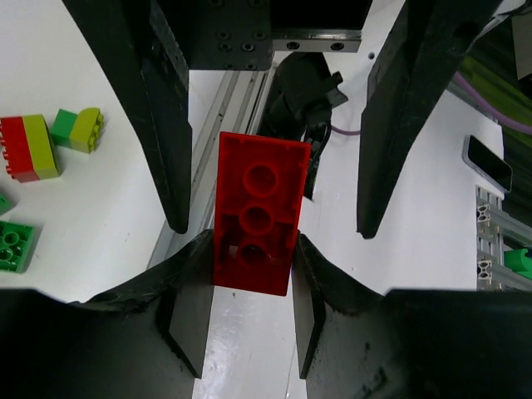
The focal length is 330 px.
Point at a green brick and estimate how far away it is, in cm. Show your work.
Pixel: (12, 246)
Opposite edges: (19, 224), (19, 273)
Apparent size = 273 - 224 = 49 px
Real size ≈ 4.9 cm
Distance = focal length * real size / apparent size = 330 * 4.9 / 49 = 33.0 cm
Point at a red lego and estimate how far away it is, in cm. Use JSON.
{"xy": [256, 214], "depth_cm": 13.0}
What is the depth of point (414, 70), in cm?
9.5
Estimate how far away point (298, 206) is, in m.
0.12
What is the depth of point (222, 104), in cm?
50.6
